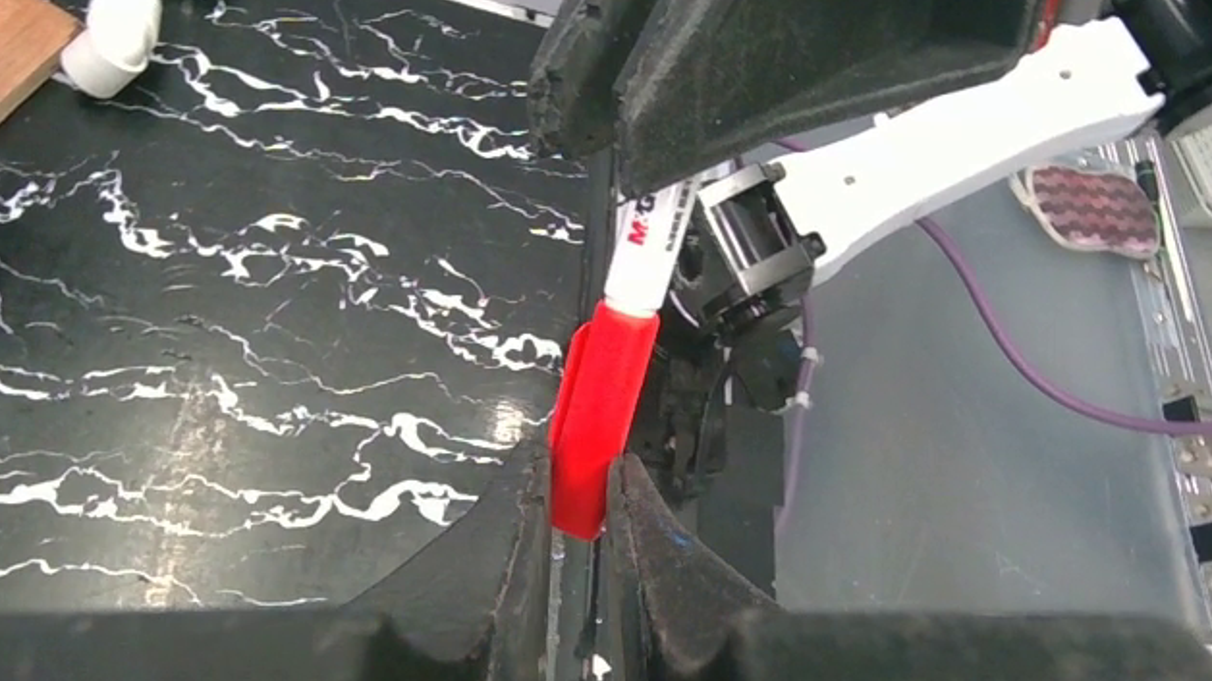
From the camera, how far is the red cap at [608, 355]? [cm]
13.9 cm
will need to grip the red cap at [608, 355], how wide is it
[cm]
1.3 cm
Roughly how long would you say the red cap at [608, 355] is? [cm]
3.8 cm
